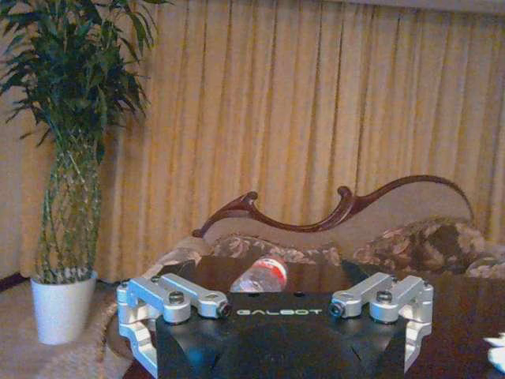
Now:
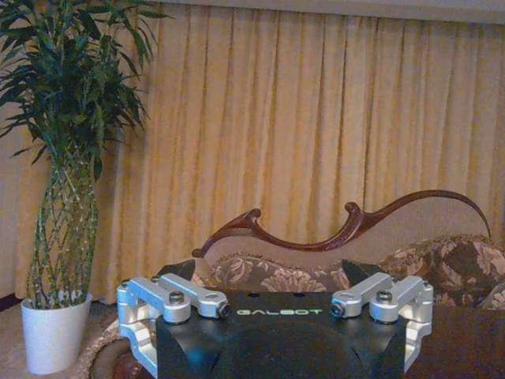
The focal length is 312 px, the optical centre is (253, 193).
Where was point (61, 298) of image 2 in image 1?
[68, 275]
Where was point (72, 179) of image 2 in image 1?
[77, 162]
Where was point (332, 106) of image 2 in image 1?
[327, 92]
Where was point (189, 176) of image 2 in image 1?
[188, 160]
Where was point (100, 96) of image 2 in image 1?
[103, 81]
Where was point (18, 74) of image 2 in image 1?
[22, 59]
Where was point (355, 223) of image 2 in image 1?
[347, 205]
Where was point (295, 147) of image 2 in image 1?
[291, 132]
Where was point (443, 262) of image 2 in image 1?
[427, 242]
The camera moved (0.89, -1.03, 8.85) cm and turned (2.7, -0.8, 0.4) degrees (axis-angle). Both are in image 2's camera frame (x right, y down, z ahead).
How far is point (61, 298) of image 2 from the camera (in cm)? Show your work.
In image 1: (68, 275)
Lens distortion: small
Corrected for the turn = (68, 275) rotated by (-2.7, 0.8, -0.4) degrees = (72, 291)
Parallax in x = 72 - 61 = 11 px
Pixels from centre = 72 - 253 = -181 px
Depth = (focal length * move right - pixels from centre * move ahead) / parallax = (312 * 0.89 - (-181) * 8.85) / 11 = (277.68 - (-1601.85)) / 11 = 1879.53 / 11 = 170.9 cm
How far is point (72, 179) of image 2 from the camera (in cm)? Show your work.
In image 1: (77, 162)
Lens distortion: small
Corrected for the turn = (77, 162) rotated by (-2.7, 0.8, -0.4) degrees = (83, 178)
Parallax in x = 83 - 72 = 11 px
Pixels from centre = 83 - 253 = -170 px
Depth = (focal length * move right - pixels from centre * move ahead) / parallax = (312 * 0.89 - (-170) * 8.85) / 11 = (277.68 - (-1504.5)) / 11 = 1782.18 / 11 = 162.0 cm
